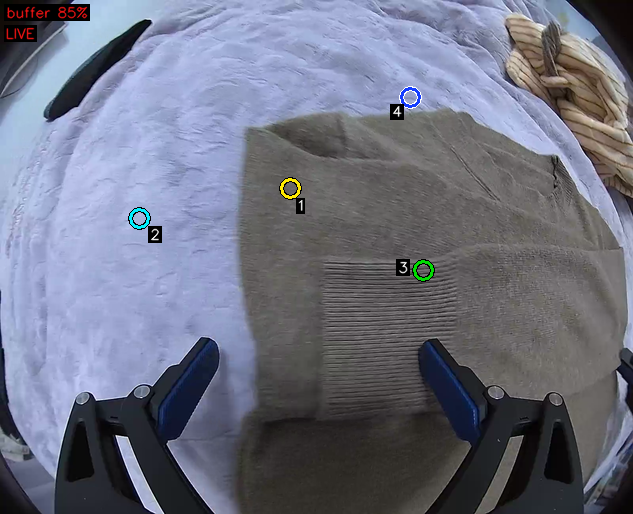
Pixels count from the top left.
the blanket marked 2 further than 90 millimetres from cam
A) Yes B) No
A
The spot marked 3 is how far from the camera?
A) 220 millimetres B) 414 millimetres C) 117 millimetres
C
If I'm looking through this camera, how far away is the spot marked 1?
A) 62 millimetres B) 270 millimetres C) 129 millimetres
C
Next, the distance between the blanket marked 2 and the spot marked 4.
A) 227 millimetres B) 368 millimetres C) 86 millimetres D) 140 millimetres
A
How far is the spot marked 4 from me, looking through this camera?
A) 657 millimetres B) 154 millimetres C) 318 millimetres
B
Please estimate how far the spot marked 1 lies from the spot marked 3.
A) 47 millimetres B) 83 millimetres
B
